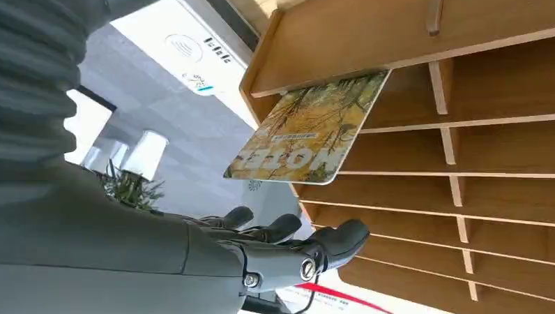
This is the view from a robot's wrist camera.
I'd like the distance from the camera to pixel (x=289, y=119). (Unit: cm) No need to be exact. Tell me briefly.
From the lens, pixel (x=289, y=119) is about 12 centimeters away.
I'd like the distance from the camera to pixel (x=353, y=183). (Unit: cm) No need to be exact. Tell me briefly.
From the lens, pixel (x=353, y=183) is about 18 centimeters away.
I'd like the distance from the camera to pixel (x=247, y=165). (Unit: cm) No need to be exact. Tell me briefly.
From the lens, pixel (x=247, y=165) is about 11 centimeters away.
